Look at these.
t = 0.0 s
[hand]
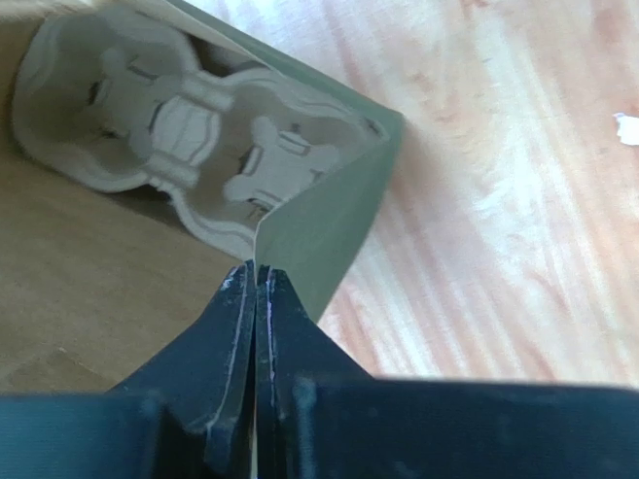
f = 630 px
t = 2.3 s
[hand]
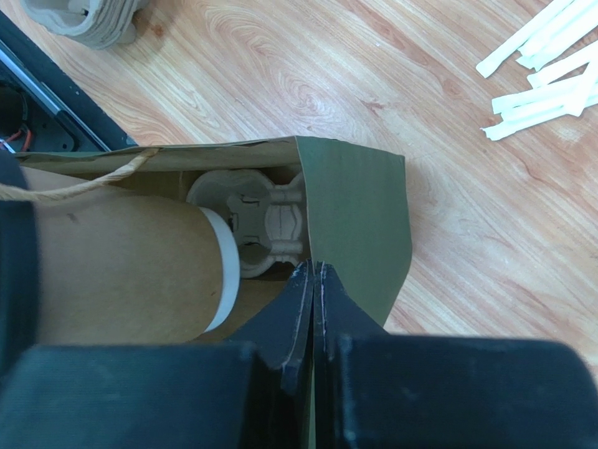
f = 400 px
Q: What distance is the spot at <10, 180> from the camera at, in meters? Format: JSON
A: {"answer_m": 0.119}
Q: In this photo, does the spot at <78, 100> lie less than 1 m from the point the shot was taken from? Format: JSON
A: {"answer": true}
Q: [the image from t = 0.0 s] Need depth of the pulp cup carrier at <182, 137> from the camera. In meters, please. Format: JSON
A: {"answer_m": 0.380}
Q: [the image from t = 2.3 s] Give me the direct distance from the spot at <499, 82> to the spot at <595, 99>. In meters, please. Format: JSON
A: {"answer_m": 0.079}
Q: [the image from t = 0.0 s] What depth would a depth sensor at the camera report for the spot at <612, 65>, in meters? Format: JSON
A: {"answer_m": 0.357}
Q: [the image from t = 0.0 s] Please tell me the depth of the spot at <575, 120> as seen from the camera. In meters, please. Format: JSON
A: {"answer_m": 0.366}
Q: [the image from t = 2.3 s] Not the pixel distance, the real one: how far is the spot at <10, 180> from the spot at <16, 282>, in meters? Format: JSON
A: {"answer_m": 0.030}
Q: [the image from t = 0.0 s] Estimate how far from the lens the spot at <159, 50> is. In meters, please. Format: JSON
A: {"answer_m": 0.373}
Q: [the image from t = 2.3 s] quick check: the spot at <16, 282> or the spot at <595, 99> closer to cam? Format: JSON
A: {"answer": "spot at <16, 282>"}
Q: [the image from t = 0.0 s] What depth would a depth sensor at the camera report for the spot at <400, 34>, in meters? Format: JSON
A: {"answer_m": 0.368}
